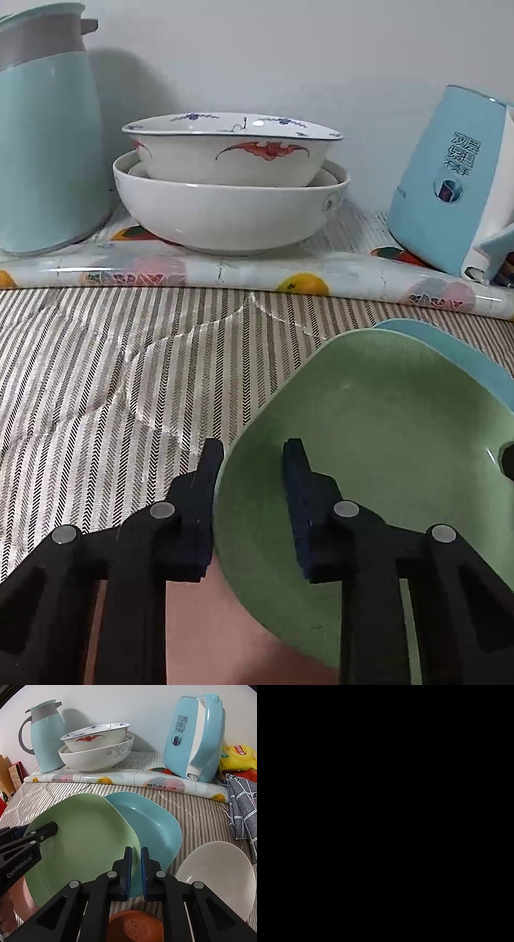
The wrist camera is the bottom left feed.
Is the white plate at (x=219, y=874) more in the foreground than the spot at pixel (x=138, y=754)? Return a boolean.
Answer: True
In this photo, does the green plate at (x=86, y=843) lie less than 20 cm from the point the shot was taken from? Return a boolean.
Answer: True
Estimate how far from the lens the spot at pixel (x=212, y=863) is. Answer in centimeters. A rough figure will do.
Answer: 11
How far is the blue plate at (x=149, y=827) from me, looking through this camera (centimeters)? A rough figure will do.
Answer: 18
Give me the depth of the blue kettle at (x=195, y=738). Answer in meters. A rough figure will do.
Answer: 0.17
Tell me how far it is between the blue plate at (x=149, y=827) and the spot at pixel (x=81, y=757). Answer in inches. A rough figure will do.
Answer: 7
